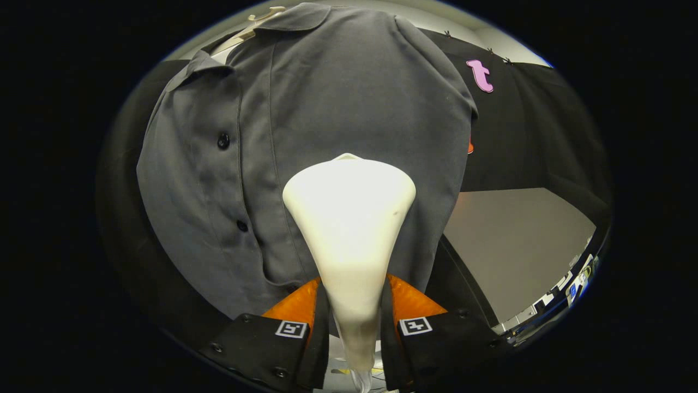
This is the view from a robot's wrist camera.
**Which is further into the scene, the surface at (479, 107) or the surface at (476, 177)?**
surface at (476, 177)

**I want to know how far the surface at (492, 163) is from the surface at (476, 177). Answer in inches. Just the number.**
7.1

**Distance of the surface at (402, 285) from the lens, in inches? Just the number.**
4.2

